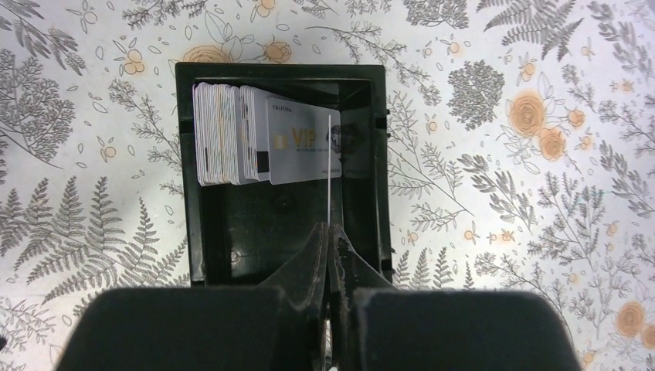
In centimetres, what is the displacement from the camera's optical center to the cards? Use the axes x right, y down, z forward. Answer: -6.0, -2.9, 18.2
